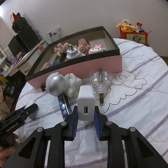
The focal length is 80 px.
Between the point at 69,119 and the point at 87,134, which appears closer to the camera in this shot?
the point at 69,119

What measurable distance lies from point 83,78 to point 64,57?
0.146 meters

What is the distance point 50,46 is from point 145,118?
0.453m

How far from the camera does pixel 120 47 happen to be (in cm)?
22.7

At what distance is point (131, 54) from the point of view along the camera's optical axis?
0.189 m

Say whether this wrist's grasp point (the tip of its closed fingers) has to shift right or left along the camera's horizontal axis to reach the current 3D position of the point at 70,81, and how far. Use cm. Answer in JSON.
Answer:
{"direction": "left", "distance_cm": 2.9}

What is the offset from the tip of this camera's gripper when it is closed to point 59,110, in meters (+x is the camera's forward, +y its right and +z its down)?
(0.037, -0.059, 0.014)

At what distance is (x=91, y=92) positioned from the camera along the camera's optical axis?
0.114 meters

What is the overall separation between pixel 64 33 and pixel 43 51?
917 millimetres

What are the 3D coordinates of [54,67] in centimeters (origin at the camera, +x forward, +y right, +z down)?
(17.6, -6.9, -3.8)

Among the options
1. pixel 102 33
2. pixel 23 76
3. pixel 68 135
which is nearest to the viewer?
pixel 68 135

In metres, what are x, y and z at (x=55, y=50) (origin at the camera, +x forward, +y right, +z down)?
(0.245, -0.097, -0.114)

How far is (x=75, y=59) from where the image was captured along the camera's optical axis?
0.515 feet

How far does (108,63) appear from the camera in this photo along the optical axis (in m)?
0.156

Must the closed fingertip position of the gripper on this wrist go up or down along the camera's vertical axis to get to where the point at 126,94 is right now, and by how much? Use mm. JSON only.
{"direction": "up", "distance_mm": 25}

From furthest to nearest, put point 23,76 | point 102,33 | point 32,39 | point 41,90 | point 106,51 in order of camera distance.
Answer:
point 23,76 → point 32,39 → point 102,33 → point 41,90 → point 106,51

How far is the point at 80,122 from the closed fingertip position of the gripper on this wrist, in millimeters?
28

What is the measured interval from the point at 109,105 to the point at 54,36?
1284 millimetres

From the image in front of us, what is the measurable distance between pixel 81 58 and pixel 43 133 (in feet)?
0.463

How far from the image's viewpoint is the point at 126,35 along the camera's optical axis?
66.5 centimetres

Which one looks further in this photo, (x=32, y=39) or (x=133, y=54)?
(x=32, y=39)

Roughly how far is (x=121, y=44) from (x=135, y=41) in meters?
0.746

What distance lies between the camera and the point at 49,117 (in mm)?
159

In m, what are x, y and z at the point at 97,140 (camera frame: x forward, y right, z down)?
(0.102, 0.021, 0.088)

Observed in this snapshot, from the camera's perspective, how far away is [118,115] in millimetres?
116

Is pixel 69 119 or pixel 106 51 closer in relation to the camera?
pixel 69 119

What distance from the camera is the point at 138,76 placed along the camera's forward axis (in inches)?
5.66
